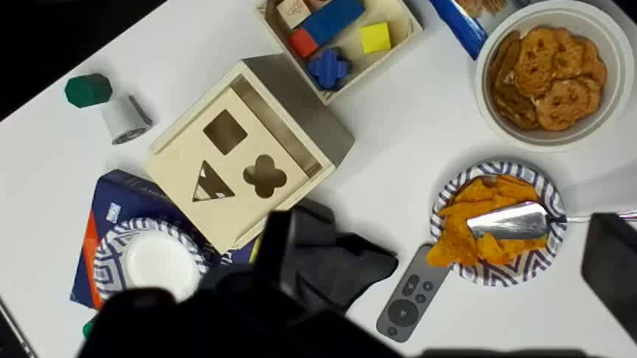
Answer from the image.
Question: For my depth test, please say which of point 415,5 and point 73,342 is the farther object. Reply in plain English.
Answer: Seen from the camera, of point 415,5 and point 73,342 the further one is point 73,342.

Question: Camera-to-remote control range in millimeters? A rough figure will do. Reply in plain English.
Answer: In camera coordinates, the remote control has a depth of 702 mm.

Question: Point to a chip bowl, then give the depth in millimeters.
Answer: 499,271, 639 mm

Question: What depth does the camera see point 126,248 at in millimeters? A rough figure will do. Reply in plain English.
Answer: Along the camera's viewing axis, point 126,248 is 695 mm out.

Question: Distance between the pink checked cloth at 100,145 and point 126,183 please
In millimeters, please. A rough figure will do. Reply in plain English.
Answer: I can't see the pink checked cloth here.

